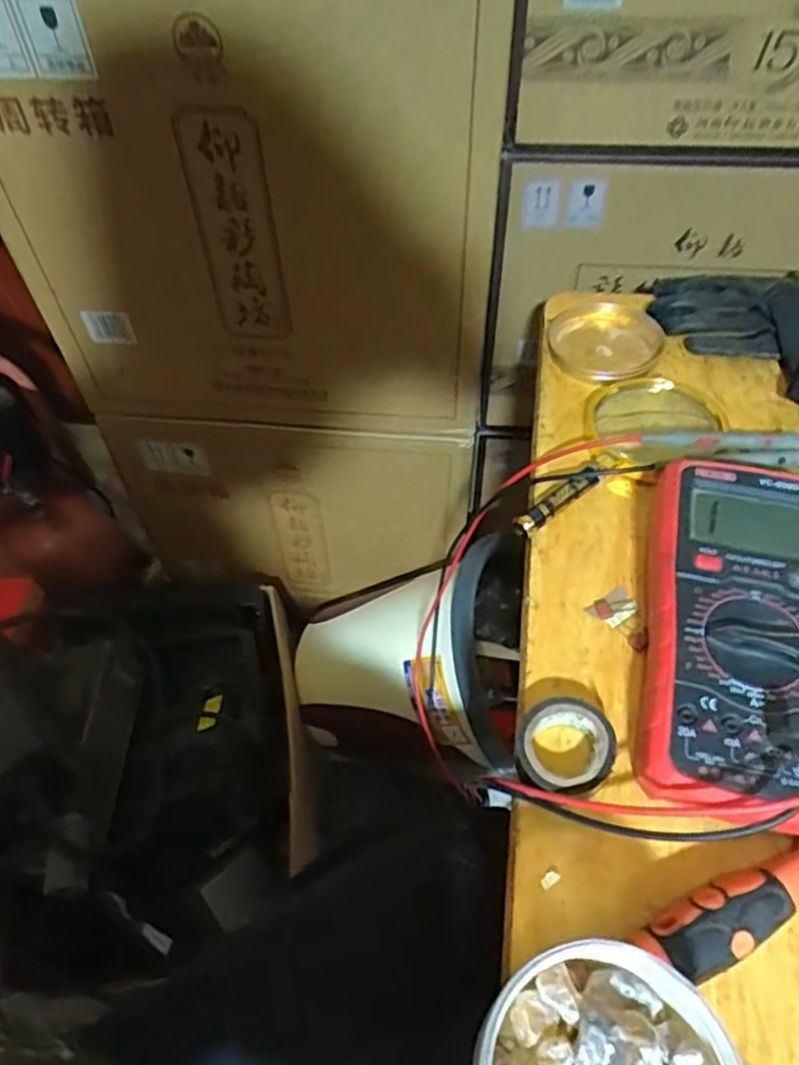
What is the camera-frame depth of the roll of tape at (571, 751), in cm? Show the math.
Opposite edges: (514, 745), (616, 745)
Physical size parallel to the image plane ≈ 4.9 cm
Apparent size = 616 − 514 = 102 px
Focal length ≈ 690 px
Depth = focal length × physical size / apparent size = 690 × 4.9 / 102 = 33.1 cm
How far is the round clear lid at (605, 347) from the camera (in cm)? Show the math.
Opposite edges: (546, 341), (665, 341)
Physical size parallel to the image plane ≈ 9.2 cm
Apparent size = 665 − 546 = 119 px
Depth = focal length × physical size / apparent size = 690 × 9.2 / 119 = 53.3 cm
